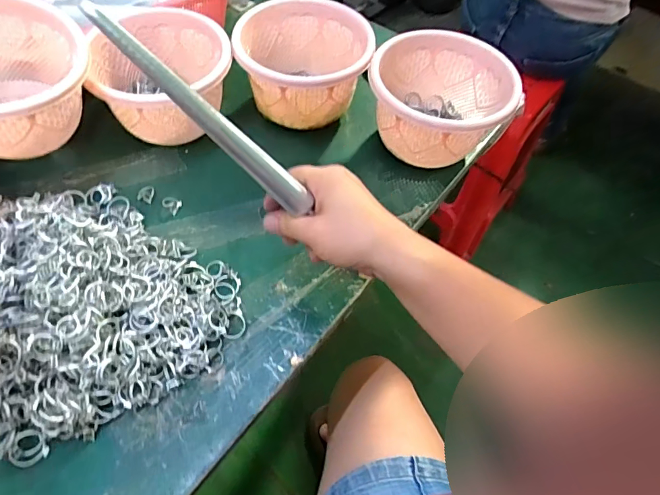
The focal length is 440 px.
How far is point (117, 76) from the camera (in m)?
0.43
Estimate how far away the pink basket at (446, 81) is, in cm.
46.2
